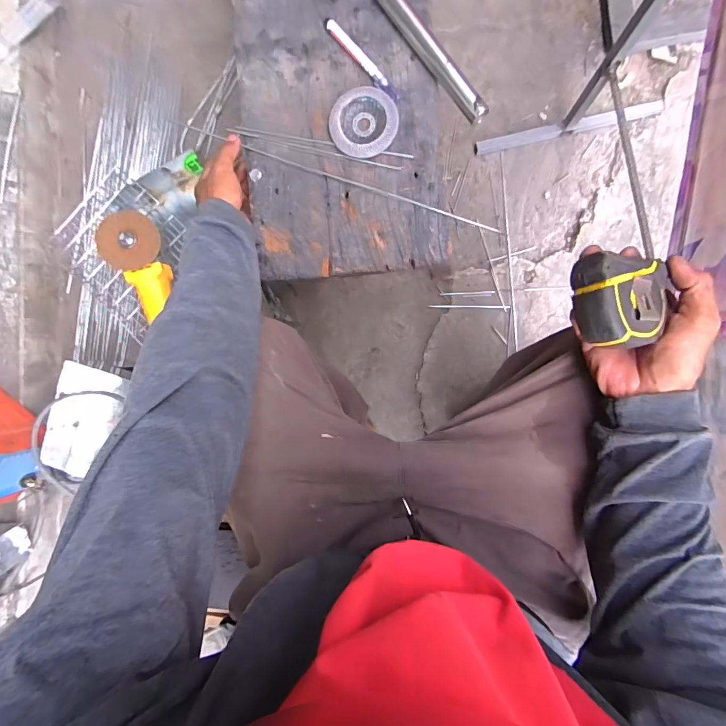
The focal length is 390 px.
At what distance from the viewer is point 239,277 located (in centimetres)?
41.9

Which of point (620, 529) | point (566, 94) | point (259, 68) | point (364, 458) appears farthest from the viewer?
point (566, 94)

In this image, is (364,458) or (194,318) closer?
(194,318)

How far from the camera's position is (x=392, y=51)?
0.478 metres

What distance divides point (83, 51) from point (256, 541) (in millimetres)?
1242

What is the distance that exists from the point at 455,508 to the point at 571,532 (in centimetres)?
11.6

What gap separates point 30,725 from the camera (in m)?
0.151

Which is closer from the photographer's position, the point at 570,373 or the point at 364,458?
the point at 570,373

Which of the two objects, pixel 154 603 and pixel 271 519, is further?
pixel 271 519

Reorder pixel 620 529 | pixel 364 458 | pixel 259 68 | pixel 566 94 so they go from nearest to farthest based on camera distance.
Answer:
pixel 620 529 < pixel 364 458 < pixel 259 68 < pixel 566 94

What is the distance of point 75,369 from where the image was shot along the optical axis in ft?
2.658

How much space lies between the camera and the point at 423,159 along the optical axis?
0.479 meters

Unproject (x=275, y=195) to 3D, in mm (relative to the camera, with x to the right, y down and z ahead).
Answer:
(-112, -215, 501)

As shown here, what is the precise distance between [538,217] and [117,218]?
81.9 centimetres

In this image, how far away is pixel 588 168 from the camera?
84.1 cm

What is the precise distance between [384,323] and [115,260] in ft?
1.730

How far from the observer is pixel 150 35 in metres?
0.938

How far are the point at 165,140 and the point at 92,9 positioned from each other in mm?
372

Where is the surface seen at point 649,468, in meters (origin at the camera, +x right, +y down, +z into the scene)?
(0.241, 0.089, 0.329)

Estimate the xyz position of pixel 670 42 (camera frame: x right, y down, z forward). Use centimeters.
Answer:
(63.7, -66.3, 80.9)

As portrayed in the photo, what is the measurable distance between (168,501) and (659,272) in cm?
40.7

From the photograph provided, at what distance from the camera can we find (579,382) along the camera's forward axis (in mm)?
392

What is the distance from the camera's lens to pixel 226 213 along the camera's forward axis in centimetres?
43.8
